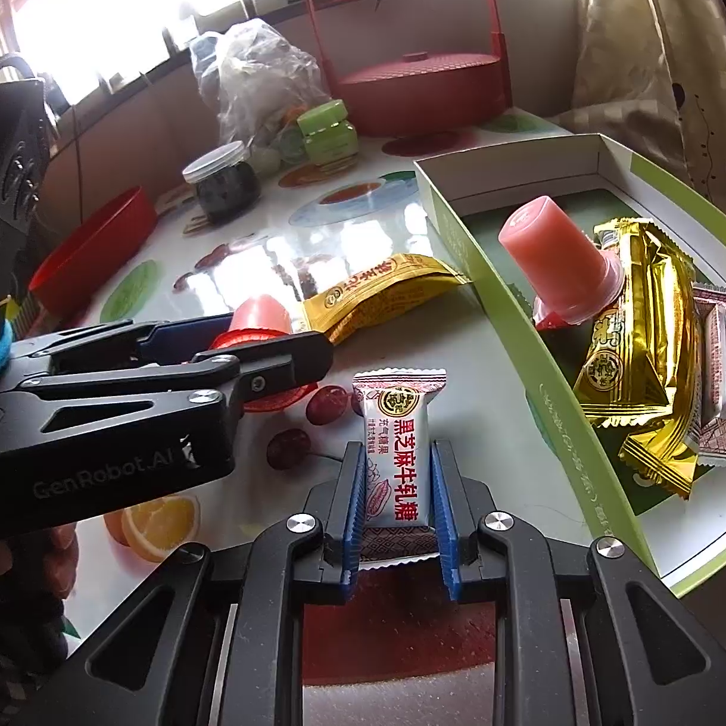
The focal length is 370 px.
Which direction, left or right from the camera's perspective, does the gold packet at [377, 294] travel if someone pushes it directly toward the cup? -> Right.
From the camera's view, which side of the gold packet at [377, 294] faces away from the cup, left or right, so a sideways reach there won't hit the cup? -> Left.
